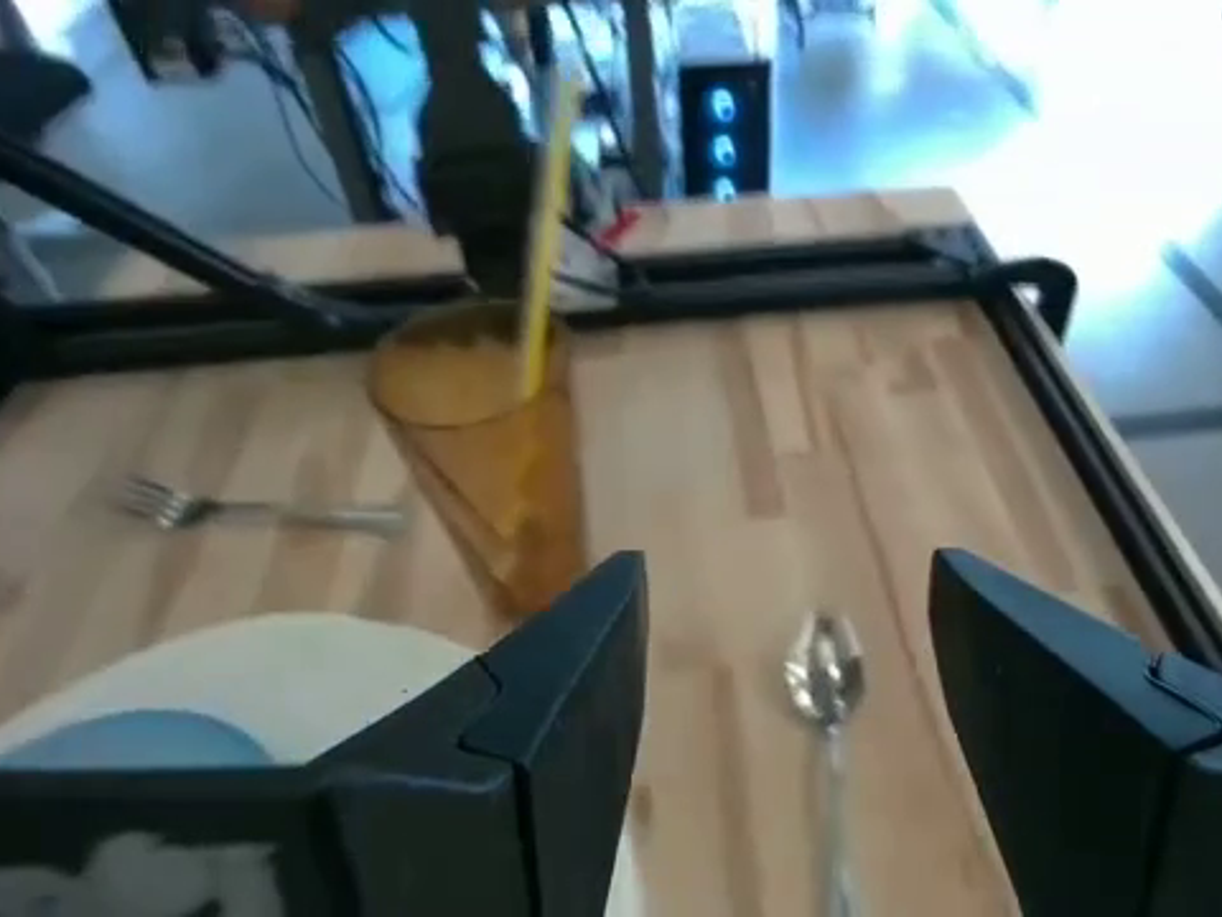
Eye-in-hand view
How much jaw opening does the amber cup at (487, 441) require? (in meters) 0.073 meters
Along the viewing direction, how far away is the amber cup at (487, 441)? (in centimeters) 34.2 centimeters
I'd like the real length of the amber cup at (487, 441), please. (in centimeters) 14.9 centimeters
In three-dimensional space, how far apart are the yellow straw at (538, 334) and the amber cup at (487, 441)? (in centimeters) 5.8 centimeters
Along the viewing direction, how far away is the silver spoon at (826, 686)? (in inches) 16.2 inches
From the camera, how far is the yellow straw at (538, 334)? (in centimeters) 37.0 centimeters
